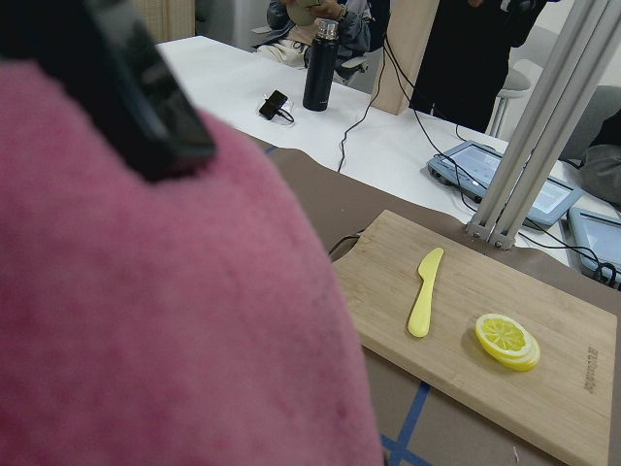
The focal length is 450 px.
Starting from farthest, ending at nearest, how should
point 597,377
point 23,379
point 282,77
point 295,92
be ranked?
point 282,77 → point 295,92 → point 597,377 → point 23,379

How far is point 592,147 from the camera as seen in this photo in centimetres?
113.1

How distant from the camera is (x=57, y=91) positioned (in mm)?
71

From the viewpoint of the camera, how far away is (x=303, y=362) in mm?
85

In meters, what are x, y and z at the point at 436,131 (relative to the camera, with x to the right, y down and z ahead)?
(0.355, -0.285, 1.280)

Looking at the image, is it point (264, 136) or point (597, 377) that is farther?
point (264, 136)

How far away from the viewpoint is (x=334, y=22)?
45.18 inches

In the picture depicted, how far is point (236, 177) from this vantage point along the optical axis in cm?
8.9

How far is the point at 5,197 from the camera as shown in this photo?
2.49 inches

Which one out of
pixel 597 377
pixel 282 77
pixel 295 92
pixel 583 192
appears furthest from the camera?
pixel 282 77

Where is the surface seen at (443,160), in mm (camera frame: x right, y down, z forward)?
(311, -167, 1055)

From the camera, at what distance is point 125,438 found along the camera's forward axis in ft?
0.202

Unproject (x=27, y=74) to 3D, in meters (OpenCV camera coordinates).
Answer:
(-0.045, -0.025, 0.070)

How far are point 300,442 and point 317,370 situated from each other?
0.045 ft

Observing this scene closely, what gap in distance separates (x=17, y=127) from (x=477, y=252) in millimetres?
618

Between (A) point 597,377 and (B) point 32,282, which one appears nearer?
(B) point 32,282

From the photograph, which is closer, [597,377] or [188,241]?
[188,241]

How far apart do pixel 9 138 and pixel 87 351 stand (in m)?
0.033

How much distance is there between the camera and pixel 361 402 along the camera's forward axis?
3.81 inches

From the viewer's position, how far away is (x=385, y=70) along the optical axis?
1.278 metres

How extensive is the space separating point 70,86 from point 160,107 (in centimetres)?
1.4

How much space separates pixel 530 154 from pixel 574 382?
0.282 metres

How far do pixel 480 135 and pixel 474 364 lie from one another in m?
1.019
